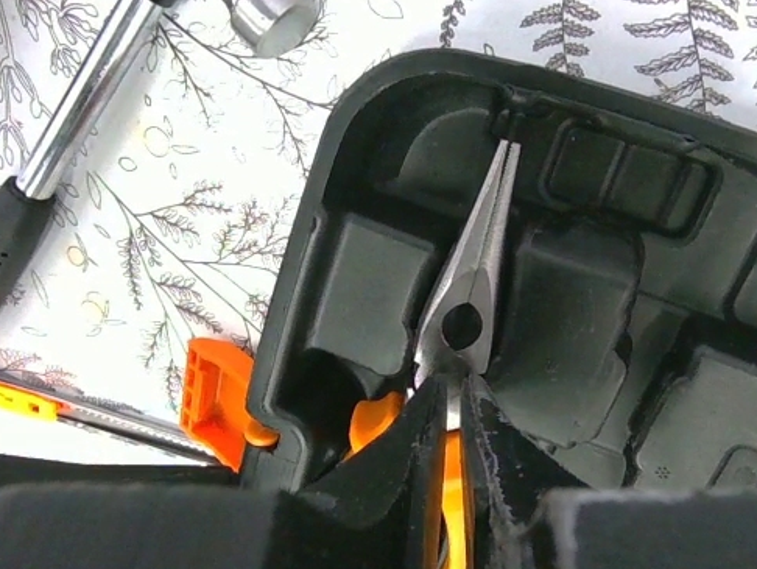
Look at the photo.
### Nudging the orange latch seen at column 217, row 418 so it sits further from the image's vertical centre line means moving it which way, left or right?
Left

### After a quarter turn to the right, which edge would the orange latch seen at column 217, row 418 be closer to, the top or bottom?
Top

